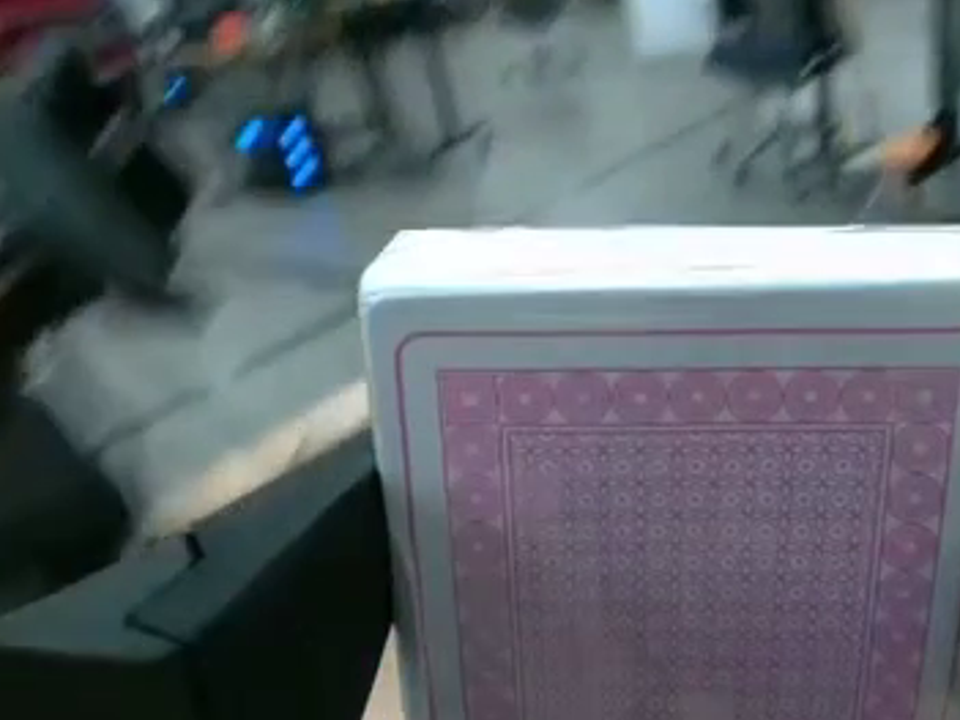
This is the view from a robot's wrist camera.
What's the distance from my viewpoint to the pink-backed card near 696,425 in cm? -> About 9 cm.
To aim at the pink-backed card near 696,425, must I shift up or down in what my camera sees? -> Shift up, then it points at the pink-backed card near 696,425.
